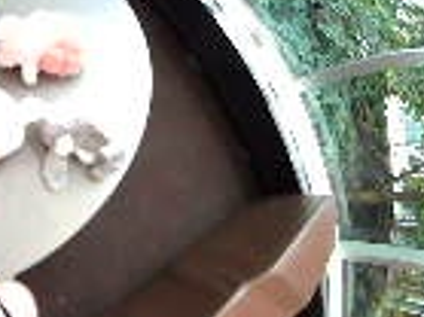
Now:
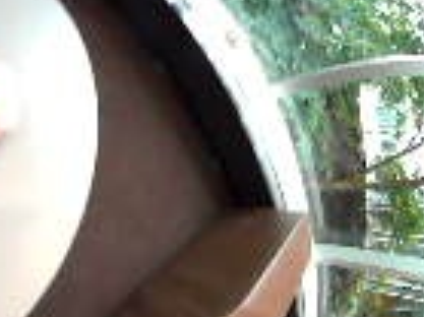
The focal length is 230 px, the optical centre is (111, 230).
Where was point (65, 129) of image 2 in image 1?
[127, 80]
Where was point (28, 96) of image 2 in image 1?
[99, 53]
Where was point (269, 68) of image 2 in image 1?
[294, 66]
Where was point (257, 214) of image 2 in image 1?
[284, 198]
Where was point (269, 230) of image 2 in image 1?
[296, 208]
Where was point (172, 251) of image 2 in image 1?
[202, 230]
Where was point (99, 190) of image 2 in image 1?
[137, 164]
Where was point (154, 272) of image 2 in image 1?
[184, 248]
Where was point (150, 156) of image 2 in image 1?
[185, 140]
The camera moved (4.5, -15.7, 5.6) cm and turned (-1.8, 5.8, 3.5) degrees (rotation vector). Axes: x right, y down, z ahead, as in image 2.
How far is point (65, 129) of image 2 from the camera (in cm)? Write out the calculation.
Match in image 1: (127, 80)
Lens distortion: too large to triangulate
Depth: about 35.4 cm
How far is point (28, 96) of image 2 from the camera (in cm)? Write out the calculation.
Match in image 1: (99, 53)
Lens distortion: too large to triangulate
Depth: about 32.3 cm
